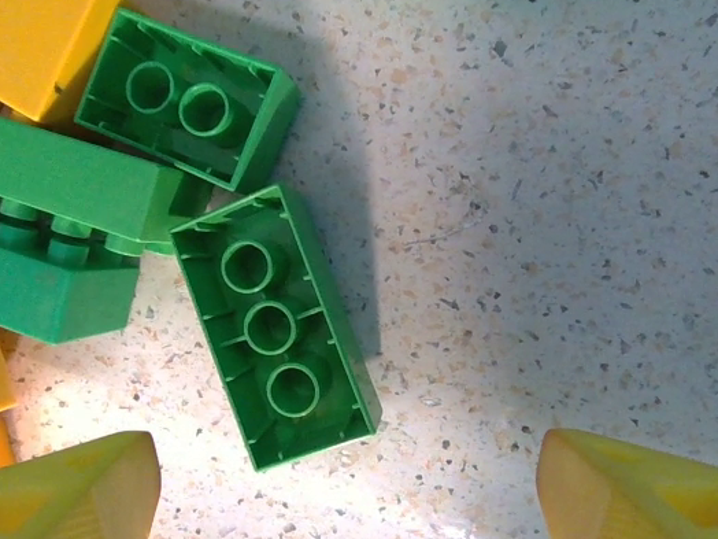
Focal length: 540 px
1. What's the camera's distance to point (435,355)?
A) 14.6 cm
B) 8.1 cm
A
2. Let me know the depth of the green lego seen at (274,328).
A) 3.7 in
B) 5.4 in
B
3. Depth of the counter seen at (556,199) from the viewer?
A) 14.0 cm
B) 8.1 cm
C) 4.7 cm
A
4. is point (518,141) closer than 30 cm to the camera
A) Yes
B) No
A
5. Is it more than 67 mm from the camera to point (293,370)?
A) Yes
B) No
A
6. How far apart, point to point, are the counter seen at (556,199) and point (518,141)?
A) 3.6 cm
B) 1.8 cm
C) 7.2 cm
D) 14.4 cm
B
